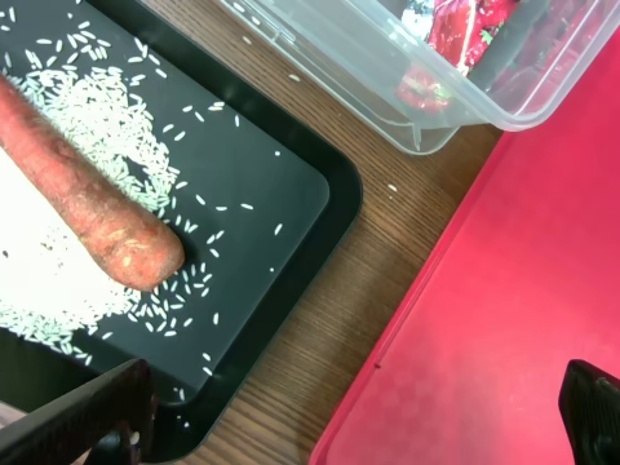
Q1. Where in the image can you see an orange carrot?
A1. (76, 194)

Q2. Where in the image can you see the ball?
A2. I can't spot any ball.

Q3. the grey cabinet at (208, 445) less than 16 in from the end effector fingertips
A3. I can't spot any grey cabinet.

